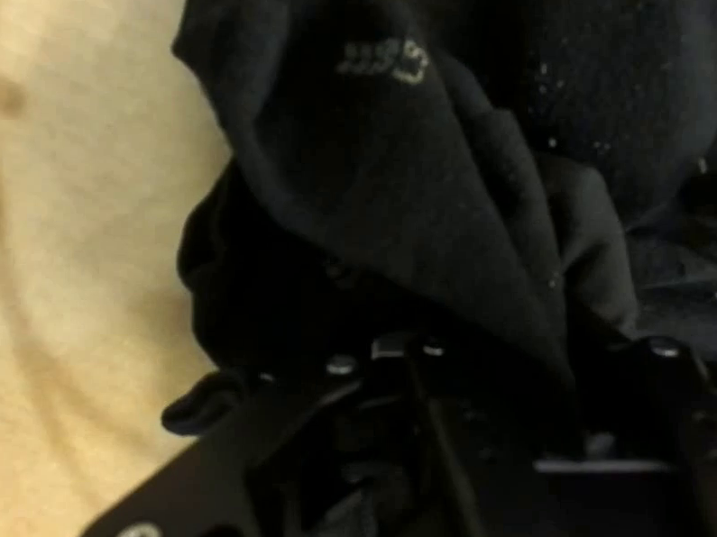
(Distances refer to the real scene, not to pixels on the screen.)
distance from the point at (633,236) to the point at (68,367) is roughly 16 cm
Of the point at (67,48) and the black socks at (374,176), the more distant from the viewpoint is the point at (67,48).
The point at (68,367) sits 19 cm from the camera.
In this image, the depth of the point at (699,118) is roughly 15 cm.
A straight line from the point at (233,56) to the black socks at (374,176) would be 4 cm long.
